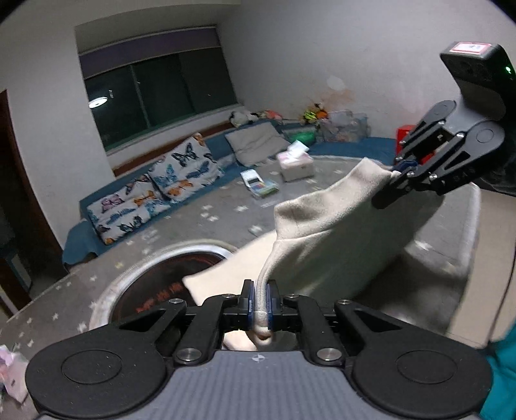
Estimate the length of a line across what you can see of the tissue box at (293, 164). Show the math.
True size ≈ 9.0 cm
Edge pixels: (280, 167), (313, 160)
Size in pixels = √((313 − 280)² + (167 − 160)²) = 34 px
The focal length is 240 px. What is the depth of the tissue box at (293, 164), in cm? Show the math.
Distance from the camera = focal length × true size ÷ size in pixels = 240 × 9.0 ÷ 34 = 63.5 cm
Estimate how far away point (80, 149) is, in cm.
157.8
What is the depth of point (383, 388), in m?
0.042
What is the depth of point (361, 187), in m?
0.188
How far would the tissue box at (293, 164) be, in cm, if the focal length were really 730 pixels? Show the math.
Distance from the camera = focal length × true size ÷ size in pixels = 730 × 9.0 ÷ 34 = 193.2 cm
